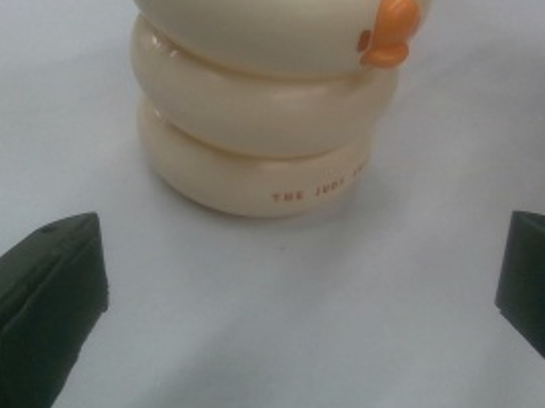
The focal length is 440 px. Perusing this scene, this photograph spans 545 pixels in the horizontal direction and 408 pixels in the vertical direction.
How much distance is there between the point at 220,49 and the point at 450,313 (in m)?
0.13

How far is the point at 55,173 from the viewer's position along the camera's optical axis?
184mm

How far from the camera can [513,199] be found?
21.6 cm

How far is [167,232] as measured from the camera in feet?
0.57

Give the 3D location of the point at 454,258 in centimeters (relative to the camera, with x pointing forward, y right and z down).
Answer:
(18.6, 7.6, 2.3)

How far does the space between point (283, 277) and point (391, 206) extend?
0.214ft

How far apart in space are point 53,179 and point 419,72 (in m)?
0.23

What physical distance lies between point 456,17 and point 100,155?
0.30m

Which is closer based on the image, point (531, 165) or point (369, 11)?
point (369, 11)

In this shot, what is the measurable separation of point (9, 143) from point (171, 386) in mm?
132

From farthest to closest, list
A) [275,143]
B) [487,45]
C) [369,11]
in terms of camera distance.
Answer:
[487,45], [275,143], [369,11]

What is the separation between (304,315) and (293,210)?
4.0 centimetres

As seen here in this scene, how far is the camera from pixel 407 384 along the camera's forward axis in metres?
0.15

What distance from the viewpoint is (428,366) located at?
15.3cm

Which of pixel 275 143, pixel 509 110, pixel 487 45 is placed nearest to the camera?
pixel 275 143

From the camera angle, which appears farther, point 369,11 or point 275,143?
point 275,143

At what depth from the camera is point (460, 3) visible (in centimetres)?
37.1

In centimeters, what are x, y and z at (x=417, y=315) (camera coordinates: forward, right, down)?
(16.5, 5.4, 4.2)

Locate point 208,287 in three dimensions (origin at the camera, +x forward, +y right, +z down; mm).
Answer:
(159, -23, 30)

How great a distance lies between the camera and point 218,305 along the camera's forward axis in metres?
0.15

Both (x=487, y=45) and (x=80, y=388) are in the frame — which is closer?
(x=80, y=388)

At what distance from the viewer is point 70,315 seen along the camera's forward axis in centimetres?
7.3

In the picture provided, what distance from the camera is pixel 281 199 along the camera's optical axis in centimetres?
16.4
